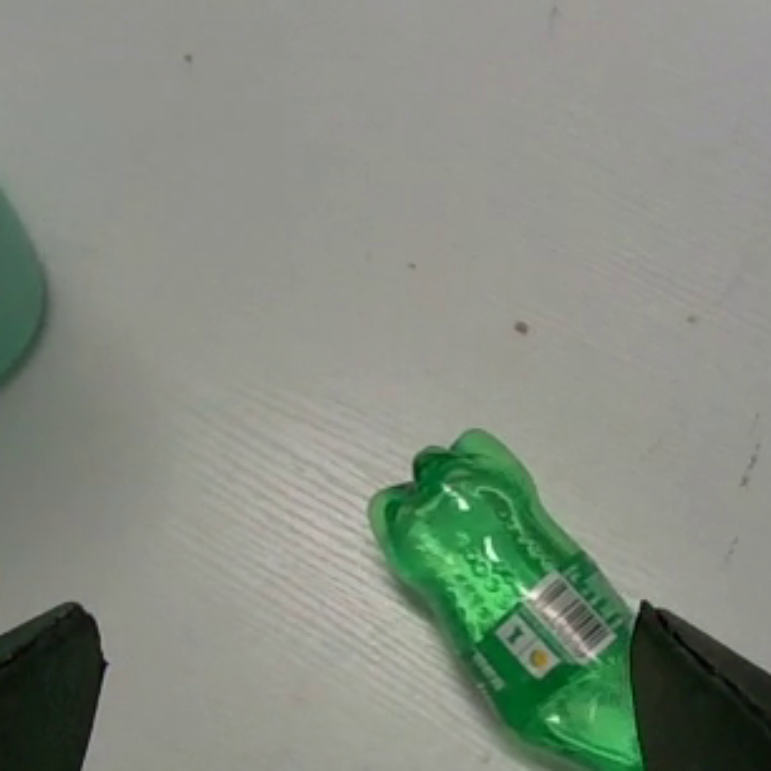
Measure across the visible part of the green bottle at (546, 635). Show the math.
True span: about 5.7 cm
Edges: (479, 684), (612, 588)
Span in pixels = sqrt((612 - 479)^2 + (684 - 588)^2) = 164 px
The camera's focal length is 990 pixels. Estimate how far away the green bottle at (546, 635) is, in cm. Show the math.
Distance = focal length * true span / span in pixels = 990 * 5.7 / 164 = 34.4 cm
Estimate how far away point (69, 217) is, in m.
0.45
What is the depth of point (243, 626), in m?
0.40
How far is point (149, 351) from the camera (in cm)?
42.8
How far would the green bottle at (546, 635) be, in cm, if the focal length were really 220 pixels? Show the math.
Distance = focal length * true span / span in pixels = 220 * 5.7 / 164 = 7.6 cm
